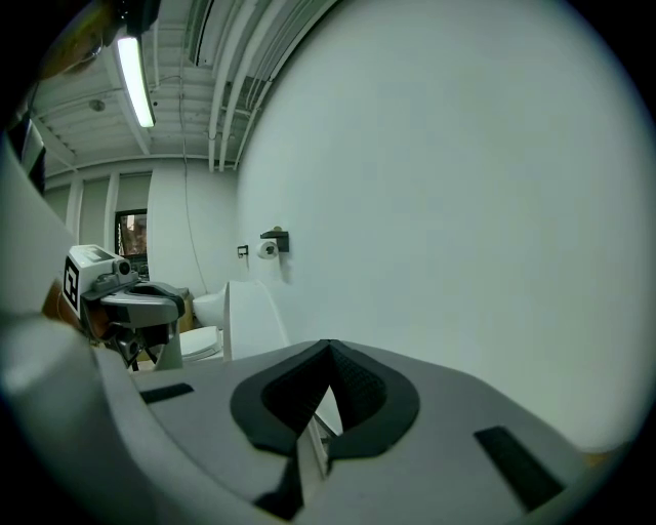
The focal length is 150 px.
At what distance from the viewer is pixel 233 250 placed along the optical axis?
238.4cm

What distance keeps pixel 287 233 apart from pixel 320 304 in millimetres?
367

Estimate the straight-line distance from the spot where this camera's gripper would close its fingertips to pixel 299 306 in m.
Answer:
0.600

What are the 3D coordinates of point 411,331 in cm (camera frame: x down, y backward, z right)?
(14.5, -28.4, 17.0)

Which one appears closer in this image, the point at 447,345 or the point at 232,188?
the point at 447,345

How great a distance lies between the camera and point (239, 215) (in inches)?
78.48

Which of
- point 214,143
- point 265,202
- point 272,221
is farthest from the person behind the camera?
point 214,143

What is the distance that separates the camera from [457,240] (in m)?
0.211

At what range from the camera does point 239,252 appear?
1583 mm

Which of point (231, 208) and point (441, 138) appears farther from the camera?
point (231, 208)

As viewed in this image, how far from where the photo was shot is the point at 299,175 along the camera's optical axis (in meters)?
0.582

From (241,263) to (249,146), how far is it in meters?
1.592

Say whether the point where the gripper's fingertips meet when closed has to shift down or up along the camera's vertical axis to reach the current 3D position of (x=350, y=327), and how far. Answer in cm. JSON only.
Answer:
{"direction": "down", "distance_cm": 13.8}

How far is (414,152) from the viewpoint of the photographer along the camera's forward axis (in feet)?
0.799

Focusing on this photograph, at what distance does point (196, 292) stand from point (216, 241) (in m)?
0.920

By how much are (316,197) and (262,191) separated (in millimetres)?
727

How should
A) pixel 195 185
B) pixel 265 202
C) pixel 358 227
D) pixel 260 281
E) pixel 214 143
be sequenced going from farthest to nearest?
pixel 195 185 → pixel 214 143 → pixel 260 281 → pixel 265 202 → pixel 358 227

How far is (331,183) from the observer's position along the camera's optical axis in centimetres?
44.0

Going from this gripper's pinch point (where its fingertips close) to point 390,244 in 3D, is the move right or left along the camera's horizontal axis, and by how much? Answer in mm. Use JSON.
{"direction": "right", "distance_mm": 135}

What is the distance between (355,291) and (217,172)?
3.131 metres

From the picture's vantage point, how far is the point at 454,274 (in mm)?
219

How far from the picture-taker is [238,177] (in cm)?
222.8

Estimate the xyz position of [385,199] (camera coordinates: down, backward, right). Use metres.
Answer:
(-0.136, -0.309, 0.121)

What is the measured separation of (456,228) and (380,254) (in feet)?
0.531

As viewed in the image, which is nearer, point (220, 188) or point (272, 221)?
point (272, 221)

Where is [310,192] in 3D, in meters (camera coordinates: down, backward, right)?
(-0.256, -0.533, -0.072)

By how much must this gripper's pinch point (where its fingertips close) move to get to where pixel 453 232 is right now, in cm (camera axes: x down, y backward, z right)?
(-10.3, -10.8, 21.4)
